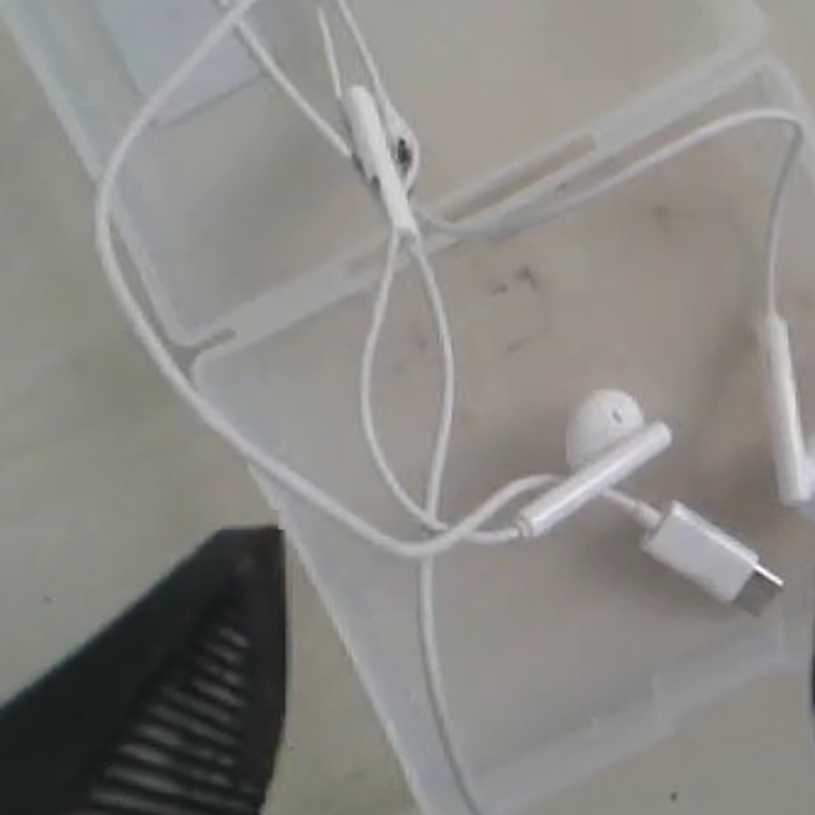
<question>Along whichever side is longest, how long is the plug at 711,557?</question>
<answer>0.025 m</answer>
<question>how wide the plug at 711,557 is?</question>
<answer>0.011 m</answer>
<question>Report the depth value at the white sticker at 164,3.
[A] 0.498 m [B] 0.212 m [C] 0.325 m</question>
<answer>[B]</answer>
